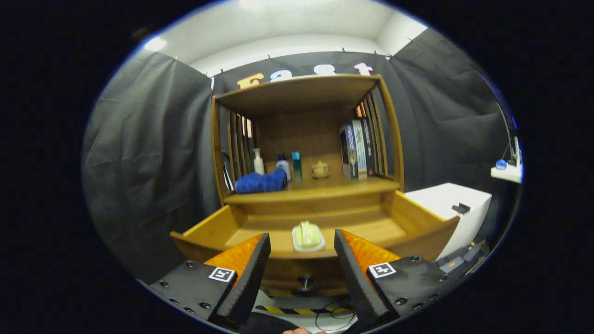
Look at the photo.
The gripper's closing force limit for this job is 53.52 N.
Checking: how far is the spot at pixel <304, 64> from my camera right now? (Unit: mm)
Estimated at 1149 mm.
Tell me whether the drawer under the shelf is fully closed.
No, the drawer is pulled open.
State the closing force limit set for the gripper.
53.52 N
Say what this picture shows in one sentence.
A fisheye view shows a two-fingered gripper facing a wooden cabinet with items on its shelf and an open drawer, surrounded by dark curtains.
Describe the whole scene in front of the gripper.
A wooden cabinet with an open shelf stands in front of dark curtains, holding a blue cloth, some bottles, a small tan pot and a row of upright books. Below the shelf, a drawer is pulled out with a pale yellow and white item inside. Two black gripper fingers with square markers reach in from the bottom of the view.
